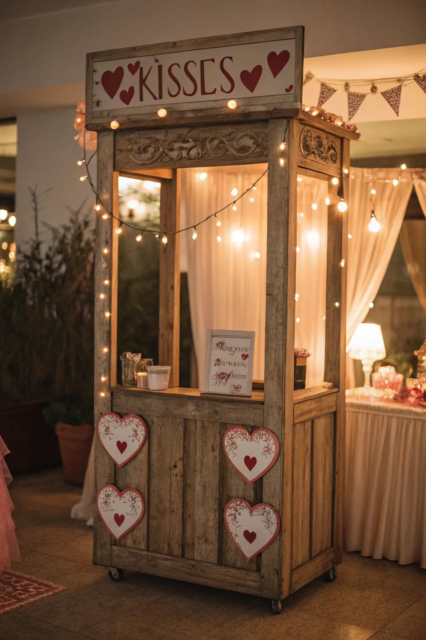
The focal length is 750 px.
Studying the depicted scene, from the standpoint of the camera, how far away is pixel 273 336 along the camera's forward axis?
3676mm

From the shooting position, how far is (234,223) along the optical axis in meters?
5.45

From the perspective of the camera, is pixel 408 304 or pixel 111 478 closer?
pixel 111 478

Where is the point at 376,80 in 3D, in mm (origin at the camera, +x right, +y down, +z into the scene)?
(1123, -1644, 5184)

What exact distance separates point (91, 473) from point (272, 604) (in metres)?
1.87

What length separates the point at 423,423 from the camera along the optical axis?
4516 millimetres

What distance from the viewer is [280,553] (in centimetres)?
368

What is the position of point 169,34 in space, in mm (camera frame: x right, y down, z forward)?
(-308, -2023, 5348)

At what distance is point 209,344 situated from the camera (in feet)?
13.2

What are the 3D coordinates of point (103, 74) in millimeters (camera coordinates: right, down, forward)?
(-573, -1281, 3943)

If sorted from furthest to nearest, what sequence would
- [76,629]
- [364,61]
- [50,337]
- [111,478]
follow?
1. [50,337]
2. [364,61]
3. [111,478]
4. [76,629]

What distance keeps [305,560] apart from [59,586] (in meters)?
1.31

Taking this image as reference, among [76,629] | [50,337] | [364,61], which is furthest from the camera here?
[50,337]

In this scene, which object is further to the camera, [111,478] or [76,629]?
[111,478]

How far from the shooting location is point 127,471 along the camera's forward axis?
4086mm

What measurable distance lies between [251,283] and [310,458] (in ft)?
5.87

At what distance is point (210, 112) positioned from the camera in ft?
12.1

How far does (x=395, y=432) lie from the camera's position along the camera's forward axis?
181 inches

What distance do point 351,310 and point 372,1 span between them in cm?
198

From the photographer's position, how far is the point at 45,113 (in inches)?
274

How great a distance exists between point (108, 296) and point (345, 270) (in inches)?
53.6

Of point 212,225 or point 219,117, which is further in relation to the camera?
point 212,225

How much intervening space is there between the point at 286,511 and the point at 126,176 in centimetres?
206
